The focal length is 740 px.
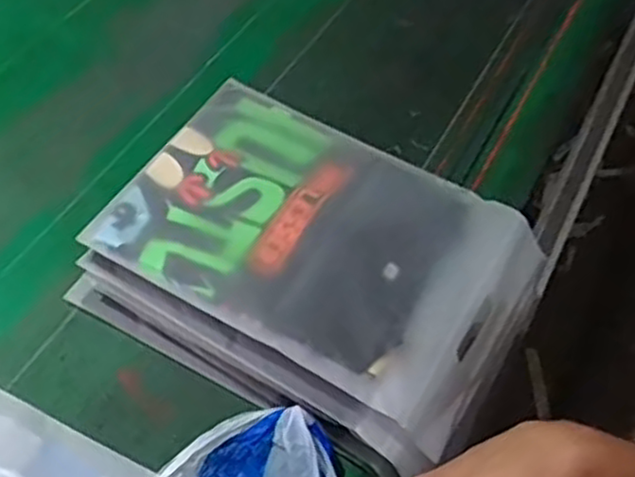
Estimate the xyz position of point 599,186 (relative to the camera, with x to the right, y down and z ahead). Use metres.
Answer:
(0.825, -0.141, 2.283)

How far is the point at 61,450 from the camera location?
1.959 ft

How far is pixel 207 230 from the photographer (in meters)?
0.64

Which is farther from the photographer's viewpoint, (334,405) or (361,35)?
(361,35)

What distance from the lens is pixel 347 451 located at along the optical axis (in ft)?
2.12

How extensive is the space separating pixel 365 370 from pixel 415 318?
6.0 centimetres

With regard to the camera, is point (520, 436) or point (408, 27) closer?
point (520, 436)

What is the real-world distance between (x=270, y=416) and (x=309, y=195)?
19.8cm

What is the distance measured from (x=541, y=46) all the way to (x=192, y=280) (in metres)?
0.63

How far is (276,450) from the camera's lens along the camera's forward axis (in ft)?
1.98

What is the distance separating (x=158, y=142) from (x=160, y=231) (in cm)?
21.1

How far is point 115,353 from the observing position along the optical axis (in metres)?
0.68

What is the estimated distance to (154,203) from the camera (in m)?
0.66

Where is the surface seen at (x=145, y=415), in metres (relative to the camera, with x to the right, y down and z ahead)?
(-0.158, 0.162, 0.652)

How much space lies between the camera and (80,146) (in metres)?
0.86

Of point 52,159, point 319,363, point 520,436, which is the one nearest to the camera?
point 520,436

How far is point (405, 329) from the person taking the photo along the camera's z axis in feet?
1.95

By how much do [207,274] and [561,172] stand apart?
1.605 ft

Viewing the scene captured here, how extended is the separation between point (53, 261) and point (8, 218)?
0.07m

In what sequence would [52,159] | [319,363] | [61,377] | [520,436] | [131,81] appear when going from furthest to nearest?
1. [131,81]
2. [52,159]
3. [61,377]
4. [319,363]
5. [520,436]

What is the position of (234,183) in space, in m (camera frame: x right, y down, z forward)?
(-0.076, -0.048, 0.670)

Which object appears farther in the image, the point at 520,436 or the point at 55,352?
the point at 55,352

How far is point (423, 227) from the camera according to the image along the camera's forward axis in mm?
649
